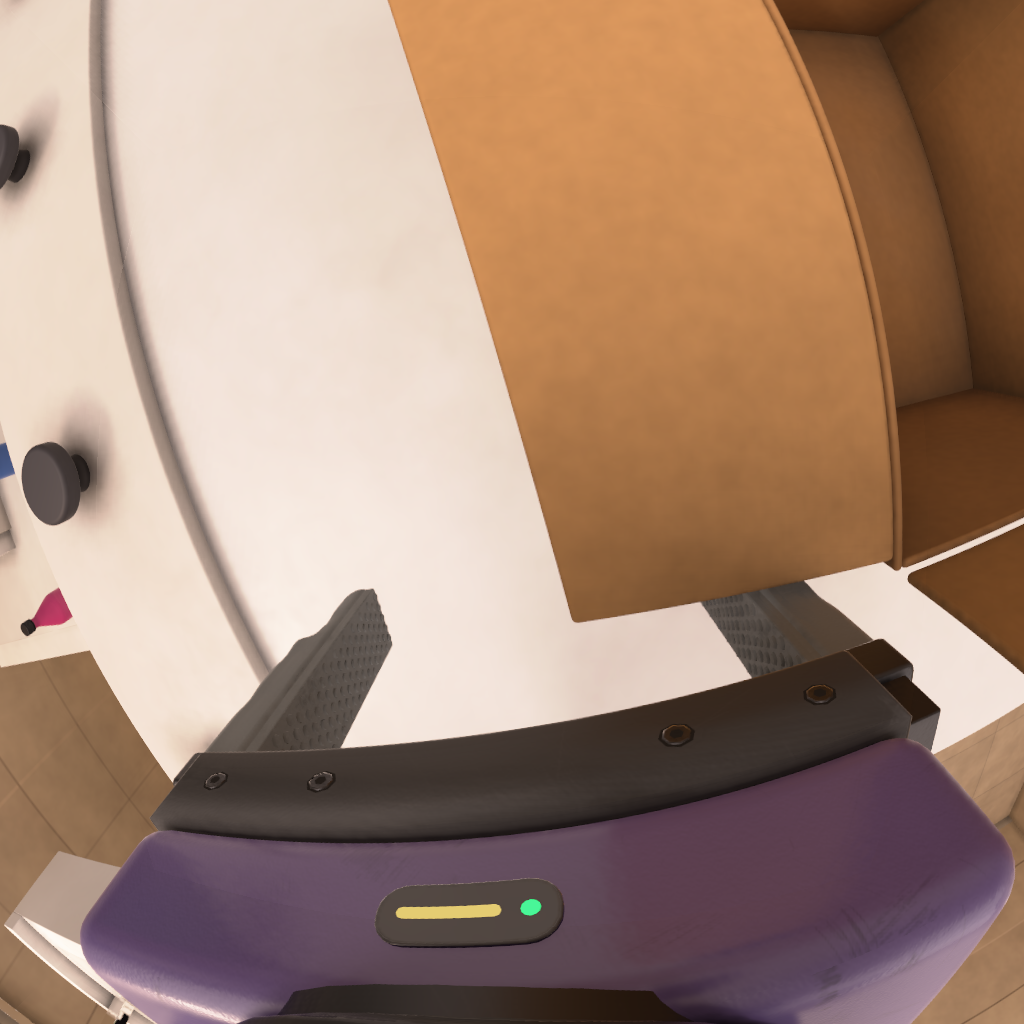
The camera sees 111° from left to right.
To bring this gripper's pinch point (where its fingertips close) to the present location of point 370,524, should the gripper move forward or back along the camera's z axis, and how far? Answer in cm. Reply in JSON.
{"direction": "forward", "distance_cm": 10.1}

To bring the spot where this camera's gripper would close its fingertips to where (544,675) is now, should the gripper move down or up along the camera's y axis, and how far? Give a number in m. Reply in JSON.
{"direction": "down", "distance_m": 0.072}

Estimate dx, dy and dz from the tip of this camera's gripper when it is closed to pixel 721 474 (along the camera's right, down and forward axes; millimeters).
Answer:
(35, -35, -83)

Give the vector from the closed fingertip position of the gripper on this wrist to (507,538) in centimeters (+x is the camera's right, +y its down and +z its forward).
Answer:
(-0.9, -1.3, 10.0)

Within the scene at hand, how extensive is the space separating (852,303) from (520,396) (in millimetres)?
70

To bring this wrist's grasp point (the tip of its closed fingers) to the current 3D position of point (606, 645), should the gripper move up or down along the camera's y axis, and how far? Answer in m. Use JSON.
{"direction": "down", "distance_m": 0.051}

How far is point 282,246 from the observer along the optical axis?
24.0 cm

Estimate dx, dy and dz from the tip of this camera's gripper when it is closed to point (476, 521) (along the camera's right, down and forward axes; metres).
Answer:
(-0.026, -0.022, 0.098)

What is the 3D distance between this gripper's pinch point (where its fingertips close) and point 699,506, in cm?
9.1

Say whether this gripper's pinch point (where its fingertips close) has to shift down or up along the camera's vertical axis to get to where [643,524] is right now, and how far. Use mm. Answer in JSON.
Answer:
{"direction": "up", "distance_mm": 25}

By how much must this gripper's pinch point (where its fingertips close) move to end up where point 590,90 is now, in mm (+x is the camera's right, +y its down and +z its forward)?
(8, -109, -104)

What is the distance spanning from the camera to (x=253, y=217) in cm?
23.5

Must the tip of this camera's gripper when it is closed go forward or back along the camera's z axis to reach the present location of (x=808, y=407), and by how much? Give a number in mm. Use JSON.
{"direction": "back", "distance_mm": 92}

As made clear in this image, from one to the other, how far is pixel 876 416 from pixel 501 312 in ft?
0.260

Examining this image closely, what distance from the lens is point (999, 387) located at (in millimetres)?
178

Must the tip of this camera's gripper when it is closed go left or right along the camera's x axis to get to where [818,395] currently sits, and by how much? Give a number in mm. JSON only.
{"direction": "right", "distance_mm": 53}

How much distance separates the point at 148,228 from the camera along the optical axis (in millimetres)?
235

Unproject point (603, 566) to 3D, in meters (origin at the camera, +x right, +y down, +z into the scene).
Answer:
(0.020, 0.012, 0.112)

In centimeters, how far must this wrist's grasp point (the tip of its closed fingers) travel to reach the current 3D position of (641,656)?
15.1

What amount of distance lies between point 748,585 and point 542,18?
0.129 meters
